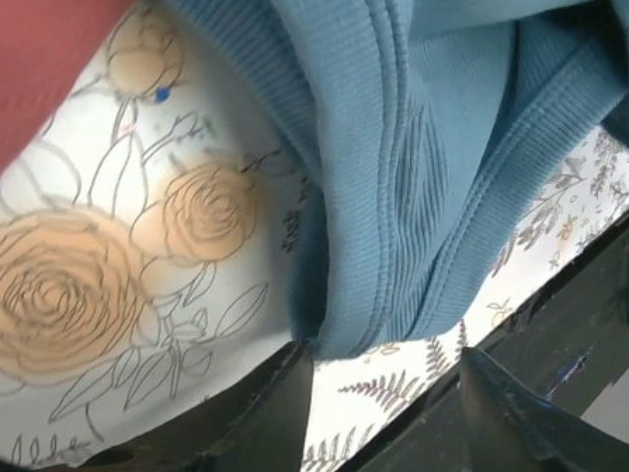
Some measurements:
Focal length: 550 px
Which way, right or left, is the correct direction to pan the camera to centre the flowered table cover @ (x=124, y=257)?
Answer: left
Would the test x < width / 2 evaluate to true for the fabric @ (x=32, y=11)?
Answer: yes
